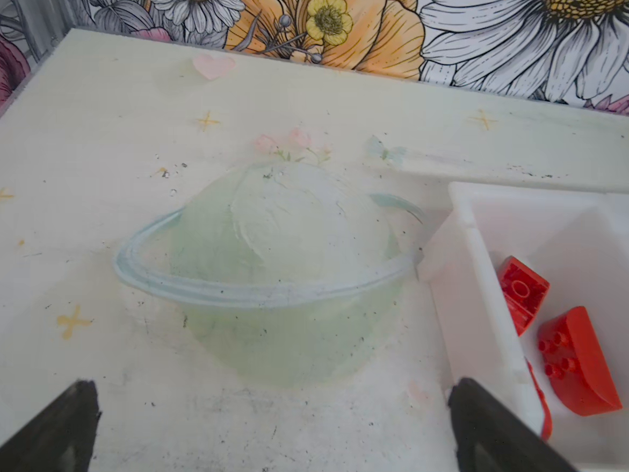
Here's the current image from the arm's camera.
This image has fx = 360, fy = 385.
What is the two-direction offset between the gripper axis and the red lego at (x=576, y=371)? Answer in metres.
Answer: right 0.198, down 0.115
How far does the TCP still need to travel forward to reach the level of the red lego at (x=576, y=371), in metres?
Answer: 0.103
